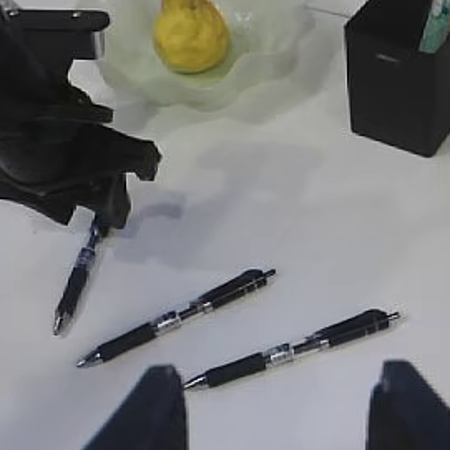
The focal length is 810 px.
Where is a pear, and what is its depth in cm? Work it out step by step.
Location: (193, 39)
Edge pixels: (153, 36), (209, 1)
Apparent size = sqrt((209 - 153)^2 + (36 - 1)^2) = 66 px
Real size ≈ 5.9 cm
Depth = focal length * real size / apparent size = 810 * 5.9 / 66 = 72.4 cm
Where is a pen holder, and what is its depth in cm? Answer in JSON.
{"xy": [410, 97], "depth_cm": 59.9}
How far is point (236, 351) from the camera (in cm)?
53.9
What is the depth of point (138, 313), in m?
0.572
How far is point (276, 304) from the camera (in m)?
0.561
